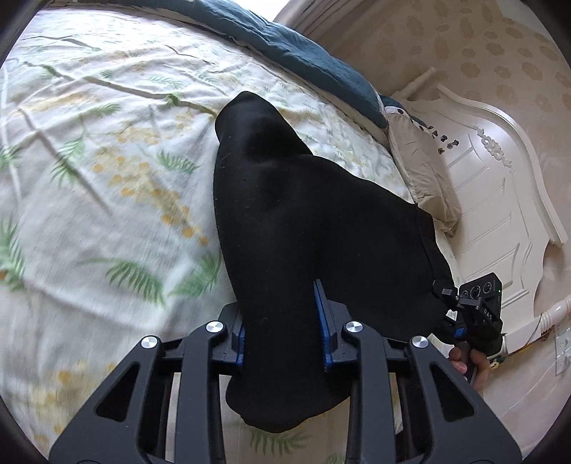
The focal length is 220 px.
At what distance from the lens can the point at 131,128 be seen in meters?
0.143

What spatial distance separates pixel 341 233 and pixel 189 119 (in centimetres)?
19.0

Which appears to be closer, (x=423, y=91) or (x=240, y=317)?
(x=240, y=317)

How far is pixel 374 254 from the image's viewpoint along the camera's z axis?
0.179 meters

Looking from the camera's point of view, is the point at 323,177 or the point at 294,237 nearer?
the point at 294,237

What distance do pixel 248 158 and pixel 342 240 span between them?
0.301ft

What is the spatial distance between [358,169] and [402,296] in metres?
0.324

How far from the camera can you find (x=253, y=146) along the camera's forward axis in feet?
0.497

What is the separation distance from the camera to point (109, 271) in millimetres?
95

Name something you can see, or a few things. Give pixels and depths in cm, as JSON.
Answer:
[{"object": "floral-sheeted bed", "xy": [107, 178], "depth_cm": 11.4}]

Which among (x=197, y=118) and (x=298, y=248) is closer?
(x=298, y=248)

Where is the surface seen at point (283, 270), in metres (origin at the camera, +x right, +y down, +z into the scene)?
(0.000, 0.020, 0.112)

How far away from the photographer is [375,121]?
0.708 meters

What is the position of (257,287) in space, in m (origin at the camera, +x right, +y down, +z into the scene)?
(-0.013, 0.027, 0.102)

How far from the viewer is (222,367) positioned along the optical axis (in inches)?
2.59

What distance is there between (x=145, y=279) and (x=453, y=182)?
1147 mm

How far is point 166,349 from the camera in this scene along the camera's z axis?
0.068 meters

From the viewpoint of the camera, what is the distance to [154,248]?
12.0cm
